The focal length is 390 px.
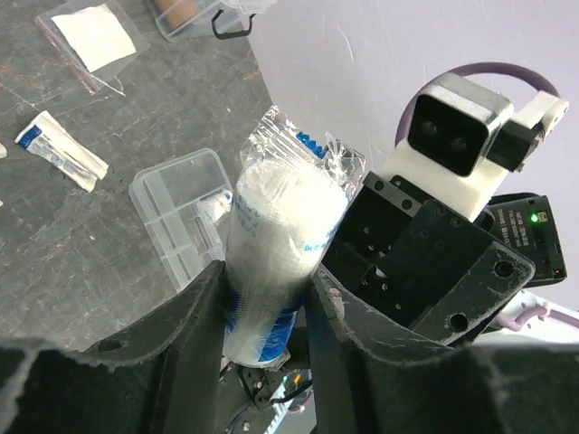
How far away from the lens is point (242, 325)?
0.463ft

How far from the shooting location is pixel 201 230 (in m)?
0.498

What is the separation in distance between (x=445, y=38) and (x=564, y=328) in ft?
1.533

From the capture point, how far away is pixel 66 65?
0.411 meters

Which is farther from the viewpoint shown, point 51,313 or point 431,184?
point 51,313

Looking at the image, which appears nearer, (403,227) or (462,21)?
(403,227)

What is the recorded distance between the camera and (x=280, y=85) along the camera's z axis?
0.781 meters

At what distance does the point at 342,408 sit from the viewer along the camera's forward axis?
72mm

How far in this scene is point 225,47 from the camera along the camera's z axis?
2.209 feet

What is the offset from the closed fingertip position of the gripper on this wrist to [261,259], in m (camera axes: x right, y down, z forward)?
(0.001, -0.006, -0.030)

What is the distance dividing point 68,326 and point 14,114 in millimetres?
208

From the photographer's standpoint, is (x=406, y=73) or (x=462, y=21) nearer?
(x=462, y=21)

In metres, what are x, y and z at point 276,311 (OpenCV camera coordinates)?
(-0.005, 0.033, 0.135)

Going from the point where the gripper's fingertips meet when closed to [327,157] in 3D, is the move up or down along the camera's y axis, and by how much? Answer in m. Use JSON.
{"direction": "up", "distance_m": 0.036}

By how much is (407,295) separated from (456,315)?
1.36 inches

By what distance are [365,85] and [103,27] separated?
1.450ft

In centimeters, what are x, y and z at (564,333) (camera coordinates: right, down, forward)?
(26.0, 11.0, 38.1)

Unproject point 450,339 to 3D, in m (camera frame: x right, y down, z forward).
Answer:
(0.073, 0.056, 0.181)

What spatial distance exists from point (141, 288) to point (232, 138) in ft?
0.980

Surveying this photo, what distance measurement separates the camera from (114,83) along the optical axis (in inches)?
18.08

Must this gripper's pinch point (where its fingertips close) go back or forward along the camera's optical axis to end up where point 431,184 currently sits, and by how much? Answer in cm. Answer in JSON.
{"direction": "forward", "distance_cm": 8.1}

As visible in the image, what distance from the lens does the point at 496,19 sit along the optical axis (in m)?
0.599

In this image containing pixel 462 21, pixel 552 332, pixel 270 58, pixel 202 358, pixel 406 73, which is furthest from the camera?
pixel 270 58

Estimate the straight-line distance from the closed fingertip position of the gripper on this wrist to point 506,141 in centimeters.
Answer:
14.1

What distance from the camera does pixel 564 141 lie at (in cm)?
61.2

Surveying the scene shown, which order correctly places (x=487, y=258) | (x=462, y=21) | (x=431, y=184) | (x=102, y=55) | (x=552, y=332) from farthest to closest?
1. (x=462, y=21)
2. (x=102, y=55)
3. (x=552, y=332)
4. (x=431, y=184)
5. (x=487, y=258)

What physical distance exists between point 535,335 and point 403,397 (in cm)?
38.8
